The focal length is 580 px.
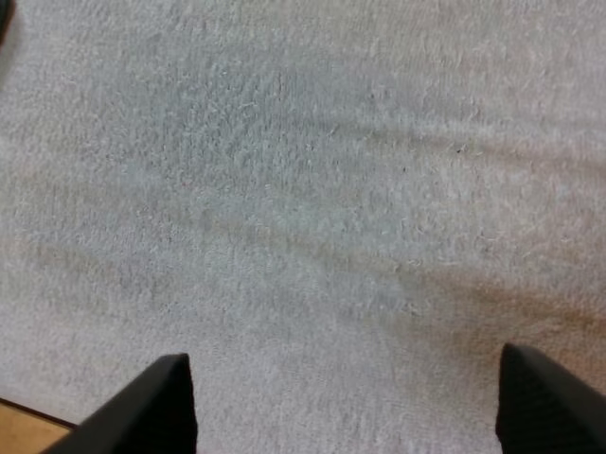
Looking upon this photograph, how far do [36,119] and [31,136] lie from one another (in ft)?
0.04

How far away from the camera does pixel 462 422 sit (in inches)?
11.24

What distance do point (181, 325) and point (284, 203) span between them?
99 mm

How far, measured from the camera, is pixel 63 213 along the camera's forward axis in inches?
15.24

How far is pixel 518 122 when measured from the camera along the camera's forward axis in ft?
0.94

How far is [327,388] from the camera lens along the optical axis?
0.31m

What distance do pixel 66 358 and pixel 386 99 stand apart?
25.9cm

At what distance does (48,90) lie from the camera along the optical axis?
0.40 m

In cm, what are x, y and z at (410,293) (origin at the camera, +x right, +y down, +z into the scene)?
(5.2, 3.0, 29.9)

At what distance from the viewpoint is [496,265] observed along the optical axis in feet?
0.93

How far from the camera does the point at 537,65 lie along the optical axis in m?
0.28

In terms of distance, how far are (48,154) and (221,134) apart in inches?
5.27

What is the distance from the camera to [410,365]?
11.67 inches

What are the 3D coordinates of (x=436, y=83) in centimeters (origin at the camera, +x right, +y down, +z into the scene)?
(6.6, -8.0, 30.2)

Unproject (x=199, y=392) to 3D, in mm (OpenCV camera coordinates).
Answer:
(-65, 93, 342)

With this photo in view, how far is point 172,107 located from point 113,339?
15.1cm

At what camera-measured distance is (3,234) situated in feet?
1.33

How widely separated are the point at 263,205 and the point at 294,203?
20mm
